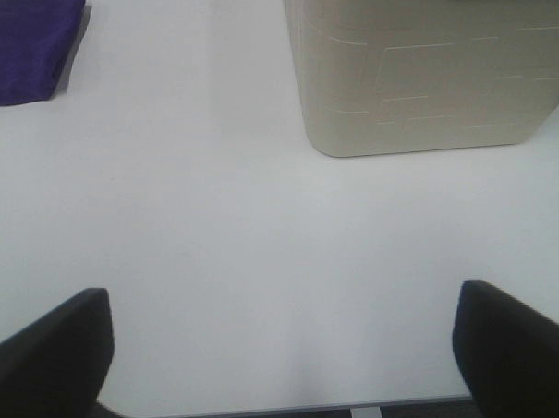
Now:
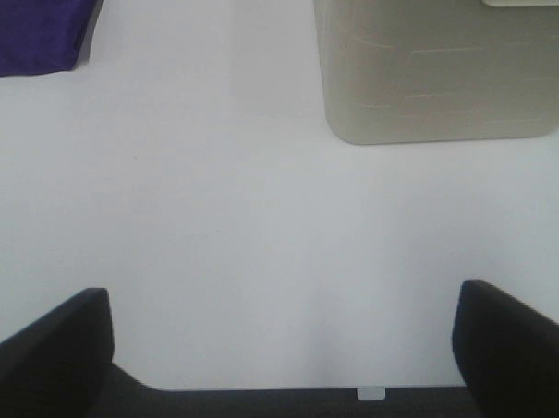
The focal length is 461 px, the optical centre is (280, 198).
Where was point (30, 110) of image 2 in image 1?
[5, 137]
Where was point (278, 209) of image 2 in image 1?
[261, 222]
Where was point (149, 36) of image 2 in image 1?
[128, 65]
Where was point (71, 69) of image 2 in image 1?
[49, 99]
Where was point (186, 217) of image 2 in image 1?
[165, 235]
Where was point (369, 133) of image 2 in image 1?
[349, 143]
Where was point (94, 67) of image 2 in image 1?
[73, 96]
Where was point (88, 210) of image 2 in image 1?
[62, 232]
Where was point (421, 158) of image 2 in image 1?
[403, 168]
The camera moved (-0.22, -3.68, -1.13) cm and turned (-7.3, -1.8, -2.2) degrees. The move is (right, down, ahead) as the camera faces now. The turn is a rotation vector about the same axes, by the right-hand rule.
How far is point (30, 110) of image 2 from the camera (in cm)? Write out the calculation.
Match in image 1: (5, 137)
Lens distortion: small
With the camera's turn undone = (5, 137) rotated by (7.3, 1.8, 2.2) degrees = (21, 67)
Disparity in y = 67 - 110 = -43 px
Pixels from centre = 67 - 198 = -131 px
Depth = (focal length * move down - pixels from centre * move ahead) / disparity = (461 * (-3.68) - (-131) * (-1.13)) / (-43) = (-1696.48 - 148.03) / (-43) = -1844.51 / (-43) = 42.9 cm
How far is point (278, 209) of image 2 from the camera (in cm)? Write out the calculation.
Match in image 1: (261, 222)
Lens distortion: small
With the camera's turn undone = (261, 222) rotated by (7.3, 1.8, 2.2) degrees = (276, 163)
Disparity in y = 163 - 209 = -46 px
Pixels from centre = 163 - 198 = -35 px
Depth = (focal length * move down - pixels from centre * move ahead) / disparity = (461 * (-3.68) - (-35) * (-1.13)) / (-46) = (-1696.48 - 39.55) / (-46) = -1736.03 / (-46) = 37.7 cm
